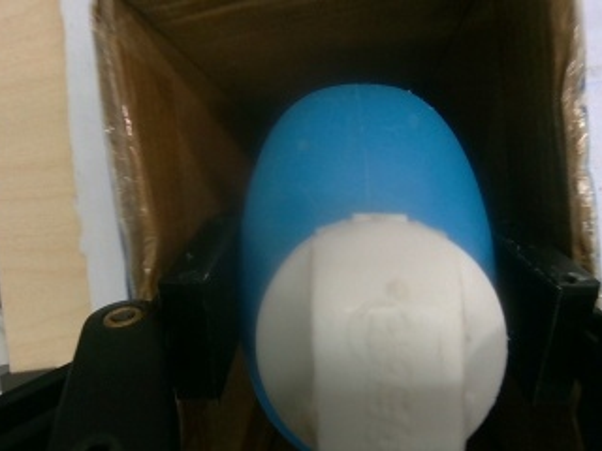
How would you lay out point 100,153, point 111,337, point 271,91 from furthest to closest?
point 100,153 > point 271,91 > point 111,337

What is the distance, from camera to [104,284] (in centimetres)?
28.2

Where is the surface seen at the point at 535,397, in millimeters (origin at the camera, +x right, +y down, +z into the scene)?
(45, 33, 76)

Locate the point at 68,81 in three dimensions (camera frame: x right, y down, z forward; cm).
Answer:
(-15.9, -9.9, 28.5)

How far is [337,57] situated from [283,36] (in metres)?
0.030

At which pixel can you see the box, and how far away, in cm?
[145, 170], 9.8 cm

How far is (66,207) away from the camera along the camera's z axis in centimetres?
29.4

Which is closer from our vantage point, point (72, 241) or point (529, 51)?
point (529, 51)

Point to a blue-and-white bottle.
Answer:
(371,273)

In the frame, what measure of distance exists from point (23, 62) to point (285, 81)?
0.837ft

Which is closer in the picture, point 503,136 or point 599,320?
point 599,320

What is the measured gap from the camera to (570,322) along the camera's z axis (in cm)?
7.0

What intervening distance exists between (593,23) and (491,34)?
0.594 feet

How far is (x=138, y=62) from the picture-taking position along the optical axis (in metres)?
0.101

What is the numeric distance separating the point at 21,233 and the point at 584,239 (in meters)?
0.342

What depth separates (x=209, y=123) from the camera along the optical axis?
13.2cm

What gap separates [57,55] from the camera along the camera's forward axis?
0.963 feet

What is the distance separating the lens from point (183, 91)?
12.4cm

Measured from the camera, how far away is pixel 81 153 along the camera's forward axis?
28.2cm
